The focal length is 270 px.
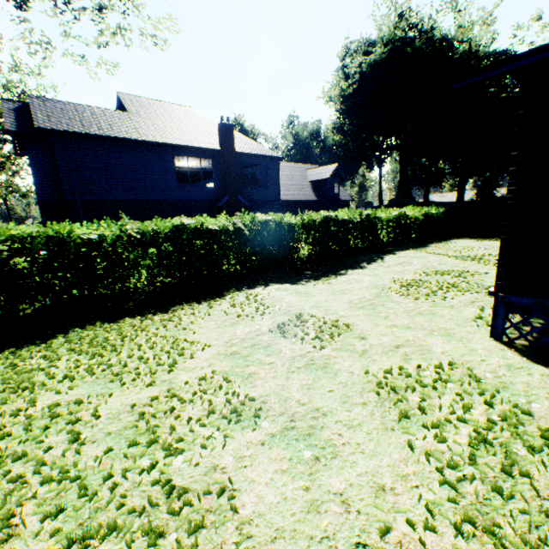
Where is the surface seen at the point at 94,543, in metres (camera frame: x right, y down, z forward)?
(-1.37, 2.05, 2.09)

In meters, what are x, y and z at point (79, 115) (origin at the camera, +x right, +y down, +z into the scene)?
(-11.21, -9.14, 15.77)

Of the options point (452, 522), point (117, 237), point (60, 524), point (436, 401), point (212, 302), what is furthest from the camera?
point (117, 237)

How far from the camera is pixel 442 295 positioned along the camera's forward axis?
7.99 metres

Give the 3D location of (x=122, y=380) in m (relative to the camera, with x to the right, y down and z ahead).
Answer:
(-2.38, 1.66, 4.29)

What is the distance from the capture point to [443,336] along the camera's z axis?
17.8ft

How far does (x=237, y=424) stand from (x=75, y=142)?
17758 millimetres

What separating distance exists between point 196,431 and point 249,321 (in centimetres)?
328

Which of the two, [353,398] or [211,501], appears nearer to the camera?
[211,501]

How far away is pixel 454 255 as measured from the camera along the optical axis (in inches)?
576

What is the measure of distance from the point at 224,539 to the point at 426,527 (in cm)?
156

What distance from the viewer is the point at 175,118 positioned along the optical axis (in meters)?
20.4

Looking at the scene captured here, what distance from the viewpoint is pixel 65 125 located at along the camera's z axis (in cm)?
1454

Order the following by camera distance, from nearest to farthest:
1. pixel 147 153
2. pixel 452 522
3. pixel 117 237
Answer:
pixel 452 522
pixel 117 237
pixel 147 153

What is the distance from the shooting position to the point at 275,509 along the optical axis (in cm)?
232

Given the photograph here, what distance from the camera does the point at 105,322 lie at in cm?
665

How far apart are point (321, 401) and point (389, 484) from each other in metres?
1.22

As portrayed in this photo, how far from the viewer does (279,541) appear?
208 centimetres

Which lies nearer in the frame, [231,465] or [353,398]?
[231,465]

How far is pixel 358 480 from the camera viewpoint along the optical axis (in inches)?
99.0

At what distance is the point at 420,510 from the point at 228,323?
4717 millimetres

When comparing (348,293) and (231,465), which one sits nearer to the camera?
(231,465)

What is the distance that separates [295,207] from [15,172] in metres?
69.8
